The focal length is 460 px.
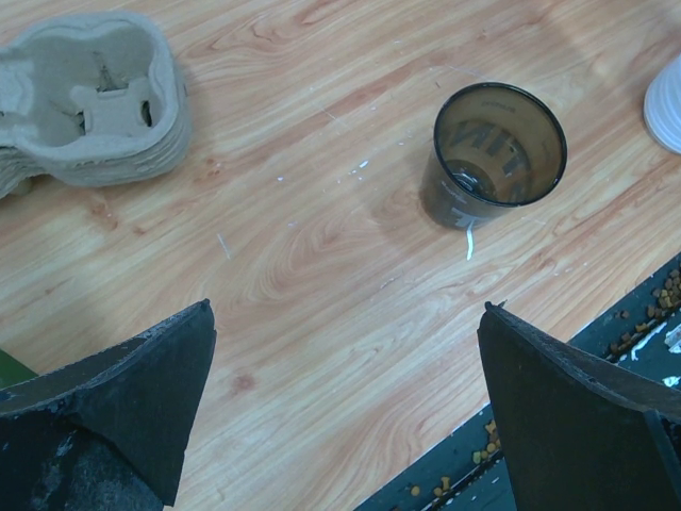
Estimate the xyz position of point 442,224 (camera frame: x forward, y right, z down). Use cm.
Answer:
(37.1, 8.2, -2.5)

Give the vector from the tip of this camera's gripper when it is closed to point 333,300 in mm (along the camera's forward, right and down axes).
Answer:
(204, -7, 16)

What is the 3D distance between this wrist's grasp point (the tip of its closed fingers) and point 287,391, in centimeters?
20.4

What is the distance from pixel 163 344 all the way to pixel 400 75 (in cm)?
36.7

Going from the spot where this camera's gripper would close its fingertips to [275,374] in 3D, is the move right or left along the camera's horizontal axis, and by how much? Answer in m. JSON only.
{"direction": "left", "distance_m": 0.050}

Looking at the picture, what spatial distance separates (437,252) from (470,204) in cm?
8.2

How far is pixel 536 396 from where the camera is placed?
10.4cm

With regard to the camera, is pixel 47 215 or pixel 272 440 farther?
pixel 47 215

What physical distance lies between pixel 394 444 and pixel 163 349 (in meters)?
0.261

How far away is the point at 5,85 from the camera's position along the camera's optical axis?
0.955 feet

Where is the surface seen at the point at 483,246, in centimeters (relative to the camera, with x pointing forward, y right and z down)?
(37.4, 11.7, -0.7)

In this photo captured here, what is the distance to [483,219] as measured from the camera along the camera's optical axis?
322mm

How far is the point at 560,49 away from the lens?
1.419 ft

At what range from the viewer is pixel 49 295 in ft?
1.112

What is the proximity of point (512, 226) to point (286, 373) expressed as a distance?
218 millimetres

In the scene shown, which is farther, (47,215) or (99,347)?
(47,215)

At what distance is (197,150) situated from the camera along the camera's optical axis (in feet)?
1.240

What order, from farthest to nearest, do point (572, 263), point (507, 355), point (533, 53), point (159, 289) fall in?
point (533, 53)
point (572, 263)
point (159, 289)
point (507, 355)

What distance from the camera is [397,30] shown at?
42.5 cm

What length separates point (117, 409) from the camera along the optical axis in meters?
0.087

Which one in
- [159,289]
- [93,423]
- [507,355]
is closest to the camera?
[93,423]

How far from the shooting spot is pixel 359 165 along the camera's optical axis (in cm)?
38.5

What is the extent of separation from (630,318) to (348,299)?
0.244 metres

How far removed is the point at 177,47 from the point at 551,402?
417 millimetres

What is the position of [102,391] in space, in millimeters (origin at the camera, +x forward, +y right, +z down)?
(82, -42, 24)

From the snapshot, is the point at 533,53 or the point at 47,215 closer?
the point at 47,215

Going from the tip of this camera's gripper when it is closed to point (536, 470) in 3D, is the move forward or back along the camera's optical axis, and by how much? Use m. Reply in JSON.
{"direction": "back", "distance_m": 0.046}
